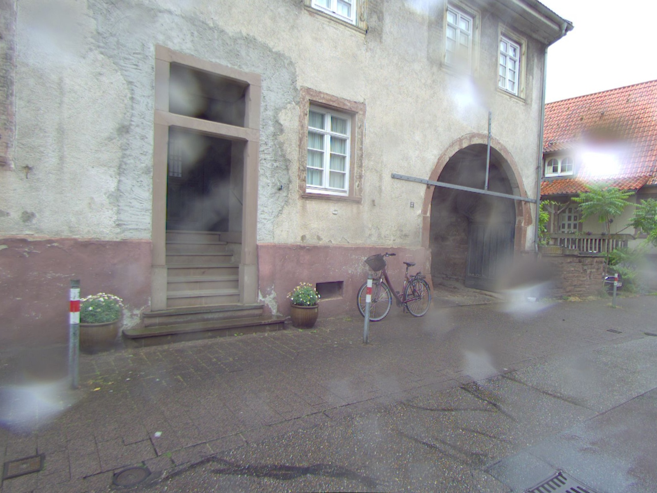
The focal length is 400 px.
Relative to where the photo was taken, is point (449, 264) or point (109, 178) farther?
point (449, 264)

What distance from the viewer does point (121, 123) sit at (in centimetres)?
516

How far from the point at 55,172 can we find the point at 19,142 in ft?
1.40

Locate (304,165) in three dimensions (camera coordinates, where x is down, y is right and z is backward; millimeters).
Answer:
(-1326, -412, -6926)

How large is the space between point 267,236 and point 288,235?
0.36 metres

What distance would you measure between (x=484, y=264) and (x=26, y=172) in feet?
34.3

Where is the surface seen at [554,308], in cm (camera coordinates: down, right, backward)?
(139, 531, -923)

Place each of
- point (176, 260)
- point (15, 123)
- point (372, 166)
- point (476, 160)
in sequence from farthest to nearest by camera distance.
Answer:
point (476, 160) > point (372, 166) > point (176, 260) > point (15, 123)

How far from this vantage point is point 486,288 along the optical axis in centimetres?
1128

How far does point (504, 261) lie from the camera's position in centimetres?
1092

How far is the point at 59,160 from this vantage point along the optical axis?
4853 mm

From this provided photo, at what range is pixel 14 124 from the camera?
4.59m

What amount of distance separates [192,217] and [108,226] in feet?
8.02

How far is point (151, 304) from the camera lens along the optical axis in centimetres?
544

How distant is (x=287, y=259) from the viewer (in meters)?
6.54

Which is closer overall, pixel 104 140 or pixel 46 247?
pixel 46 247

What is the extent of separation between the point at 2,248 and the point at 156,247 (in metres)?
1.56

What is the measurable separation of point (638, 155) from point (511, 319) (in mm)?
15757

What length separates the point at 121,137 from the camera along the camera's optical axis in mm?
5188

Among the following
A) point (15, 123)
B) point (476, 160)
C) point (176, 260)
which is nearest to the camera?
point (15, 123)

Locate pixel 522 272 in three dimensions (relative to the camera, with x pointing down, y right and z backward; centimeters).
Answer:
(67, 522, -1066)

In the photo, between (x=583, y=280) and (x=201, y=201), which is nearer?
(x=201, y=201)

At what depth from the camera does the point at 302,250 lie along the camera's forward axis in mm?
6696
